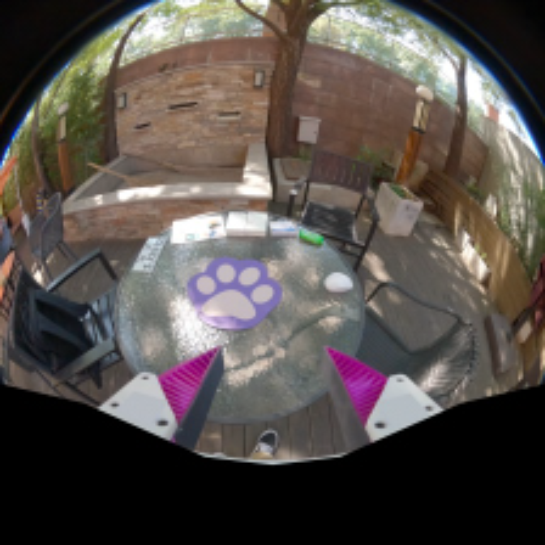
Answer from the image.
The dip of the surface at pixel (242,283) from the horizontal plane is 3 deg.
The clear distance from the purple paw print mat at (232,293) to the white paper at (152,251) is 5.6 inches.
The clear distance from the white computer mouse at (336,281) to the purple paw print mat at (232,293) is 5.3 inches.
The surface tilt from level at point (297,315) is 0 deg.
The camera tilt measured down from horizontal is 46 deg.
